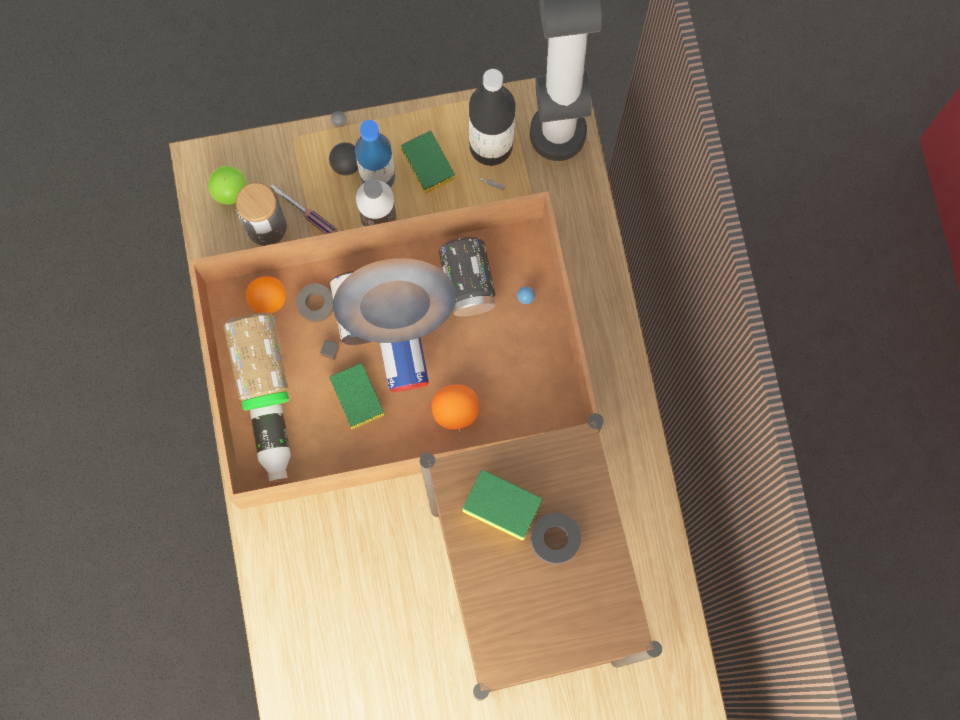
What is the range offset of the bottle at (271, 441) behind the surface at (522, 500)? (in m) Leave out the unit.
0.54
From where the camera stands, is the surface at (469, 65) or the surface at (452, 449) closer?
surface at (452, 449)
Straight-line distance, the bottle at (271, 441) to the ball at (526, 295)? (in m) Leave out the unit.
0.49
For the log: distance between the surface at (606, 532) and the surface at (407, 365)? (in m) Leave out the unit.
0.60
